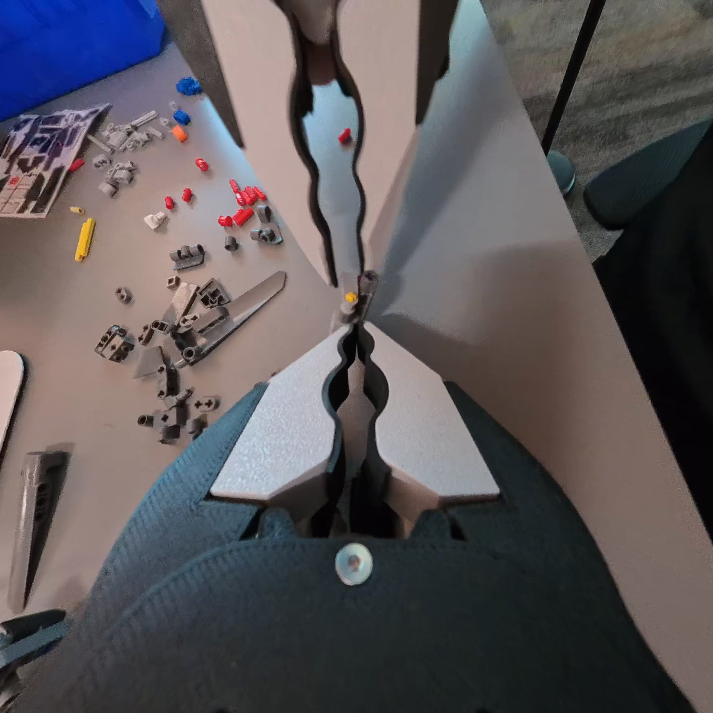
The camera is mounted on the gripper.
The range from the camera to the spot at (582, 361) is 14.0 centimetres.
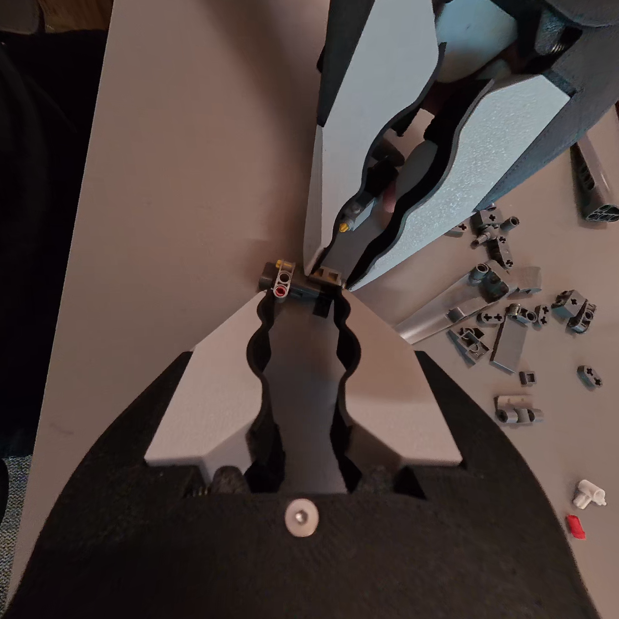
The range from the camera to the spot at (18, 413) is 23.7 centimetres.
